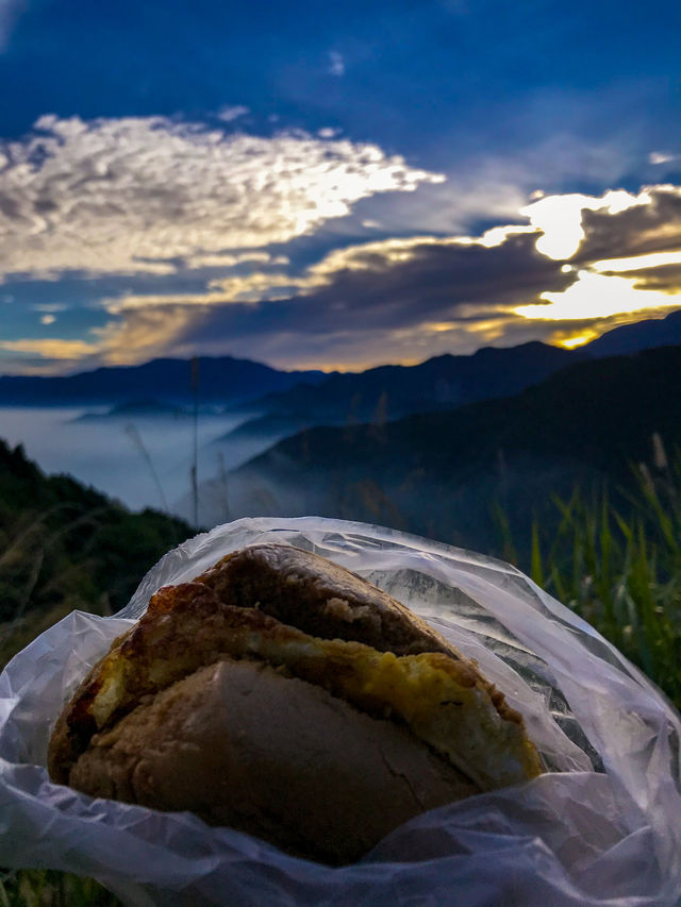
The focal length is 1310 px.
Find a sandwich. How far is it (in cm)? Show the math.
Position in the image: (286, 709)
Edge pixels: (73, 696), (525, 731)
Apparent size = √((525 − 73)² + (731 − 696)²) = 453 px
Physical size ≈ 10.4 cm
Distance = focal length × physical size ÷ apparent size = 1310 × 10.4 ÷ 453 = 30.1 cm
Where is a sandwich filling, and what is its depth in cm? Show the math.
Position in the image: (312, 660)
Edge pixels: (108, 656), (520, 720)
Apparent size = √((520 − 108)² + (720 − 656)²) = 417 px
Physical size ≈ 9.7 cm
Distance = focal length × physical size ÷ apparent size = 1310 × 9.7 ÷ 417 = 30.5 cm
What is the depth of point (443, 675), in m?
0.297
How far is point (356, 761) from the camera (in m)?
0.289
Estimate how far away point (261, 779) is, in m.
0.284
